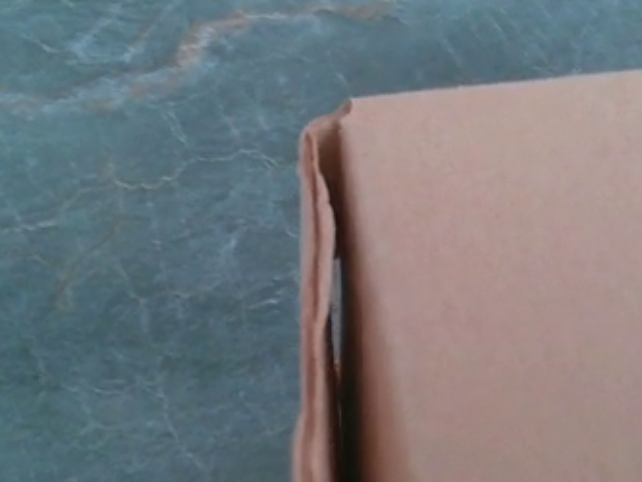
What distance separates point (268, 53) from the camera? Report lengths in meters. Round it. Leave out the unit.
0.24
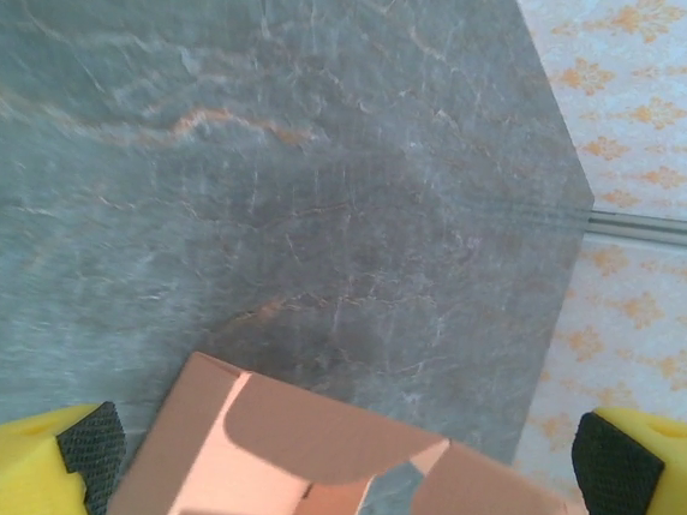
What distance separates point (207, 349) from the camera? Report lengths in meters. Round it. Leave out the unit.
0.25
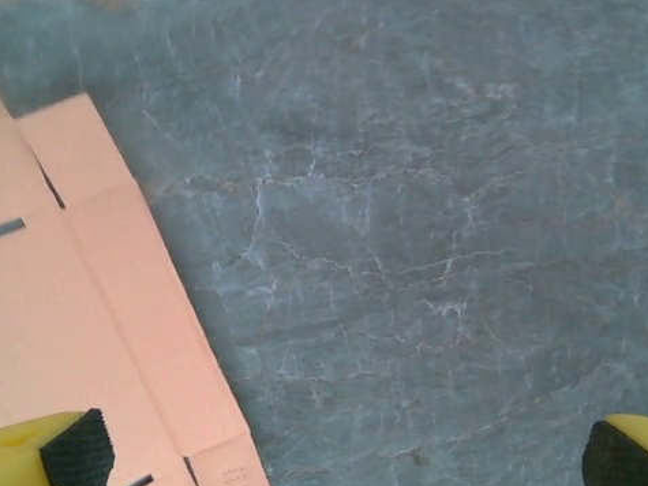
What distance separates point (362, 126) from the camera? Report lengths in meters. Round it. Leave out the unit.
0.33
